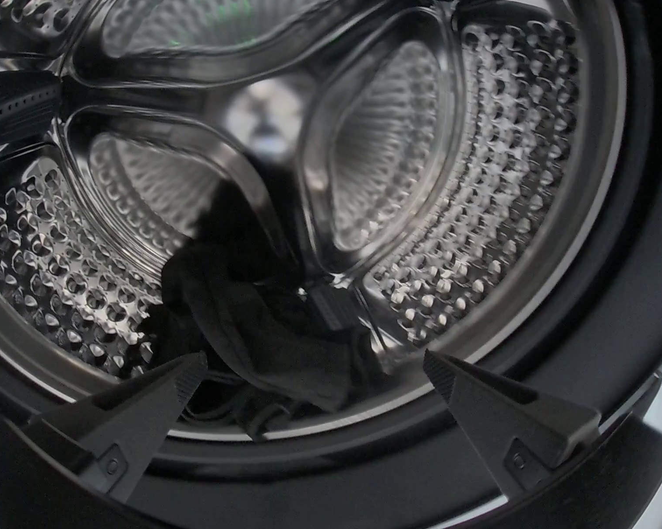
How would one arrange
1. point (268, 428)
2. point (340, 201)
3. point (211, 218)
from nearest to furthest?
point (268, 428), point (211, 218), point (340, 201)

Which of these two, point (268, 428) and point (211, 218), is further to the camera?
point (211, 218)

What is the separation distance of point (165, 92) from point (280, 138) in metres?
0.13

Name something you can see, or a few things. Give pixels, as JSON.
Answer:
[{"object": "dark garment", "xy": [258, 327]}]

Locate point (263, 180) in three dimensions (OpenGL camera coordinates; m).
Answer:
(-0.071, 0.089, -0.225)

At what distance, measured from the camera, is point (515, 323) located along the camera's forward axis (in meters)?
0.11

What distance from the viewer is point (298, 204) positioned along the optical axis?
0.831ft

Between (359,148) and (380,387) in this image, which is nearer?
(380,387)

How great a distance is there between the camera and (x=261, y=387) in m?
0.12

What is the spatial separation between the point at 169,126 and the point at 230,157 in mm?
73

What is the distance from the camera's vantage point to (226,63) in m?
0.14

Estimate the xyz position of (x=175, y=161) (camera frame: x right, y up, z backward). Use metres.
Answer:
(-0.163, 0.107, -0.192)

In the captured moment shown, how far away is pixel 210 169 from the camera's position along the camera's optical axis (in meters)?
0.21

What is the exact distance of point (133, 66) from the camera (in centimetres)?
12.1

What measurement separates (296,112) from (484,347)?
0.798ft

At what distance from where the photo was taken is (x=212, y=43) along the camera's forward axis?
0.13m

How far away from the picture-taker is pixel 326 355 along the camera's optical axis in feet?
0.48

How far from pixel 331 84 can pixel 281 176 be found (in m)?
0.11
